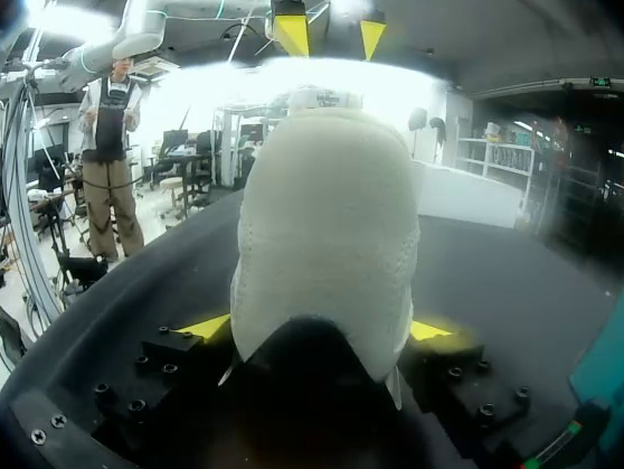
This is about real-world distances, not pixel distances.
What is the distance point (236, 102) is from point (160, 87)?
3.875m

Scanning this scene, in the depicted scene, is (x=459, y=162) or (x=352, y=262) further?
(x=459, y=162)

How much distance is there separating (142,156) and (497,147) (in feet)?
22.565

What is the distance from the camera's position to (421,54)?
3.521 m

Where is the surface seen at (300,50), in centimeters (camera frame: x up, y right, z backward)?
(11.2, -0.8, -11.3)

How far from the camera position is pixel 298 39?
0.361 feet

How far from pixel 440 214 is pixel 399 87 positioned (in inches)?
188.72

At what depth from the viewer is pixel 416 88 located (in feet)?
12.737

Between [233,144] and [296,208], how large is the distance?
7.510ft

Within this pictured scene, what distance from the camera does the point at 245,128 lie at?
373.6 cm

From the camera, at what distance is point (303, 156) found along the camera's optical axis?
0.061 metres

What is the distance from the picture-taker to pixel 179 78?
3539 mm

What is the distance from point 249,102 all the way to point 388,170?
6.504ft

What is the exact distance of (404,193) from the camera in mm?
64

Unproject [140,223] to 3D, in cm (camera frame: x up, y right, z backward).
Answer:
(13.2, -203.9, -226.8)

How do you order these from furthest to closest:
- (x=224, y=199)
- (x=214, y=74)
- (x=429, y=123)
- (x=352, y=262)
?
(x=429, y=123) → (x=214, y=74) → (x=224, y=199) → (x=352, y=262)

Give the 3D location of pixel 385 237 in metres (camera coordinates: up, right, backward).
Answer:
(-0.001, 0.020, -0.063)

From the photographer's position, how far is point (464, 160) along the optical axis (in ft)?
13.500

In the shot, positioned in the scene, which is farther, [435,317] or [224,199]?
[224,199]

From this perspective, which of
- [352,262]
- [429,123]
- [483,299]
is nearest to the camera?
[352,262]

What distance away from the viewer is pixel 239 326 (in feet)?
0.231

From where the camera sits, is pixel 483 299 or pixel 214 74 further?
pixel 214 74

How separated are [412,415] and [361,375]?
65 mm
